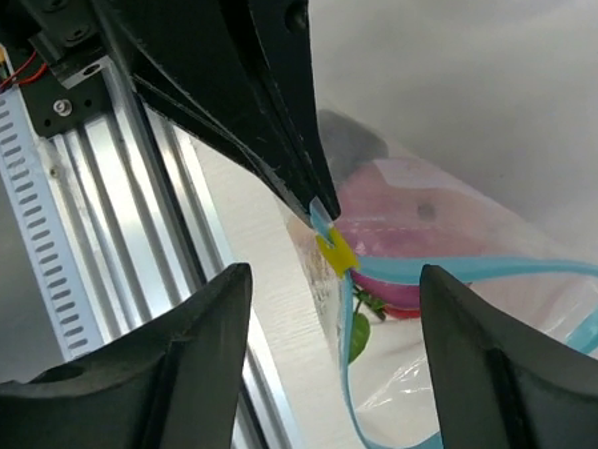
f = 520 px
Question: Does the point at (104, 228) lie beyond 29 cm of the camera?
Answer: yes

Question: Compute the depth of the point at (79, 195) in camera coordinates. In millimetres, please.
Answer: Maybe 447 mm.

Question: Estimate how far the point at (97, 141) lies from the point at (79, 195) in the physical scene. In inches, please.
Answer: Somewhere around 1.9 in.

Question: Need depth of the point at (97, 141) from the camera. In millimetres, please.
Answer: Somewhere near 443 mm.

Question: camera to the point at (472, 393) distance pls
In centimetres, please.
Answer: Close to 9.2 cm.

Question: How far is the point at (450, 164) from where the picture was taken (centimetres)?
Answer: Maybe 37.6 cm.

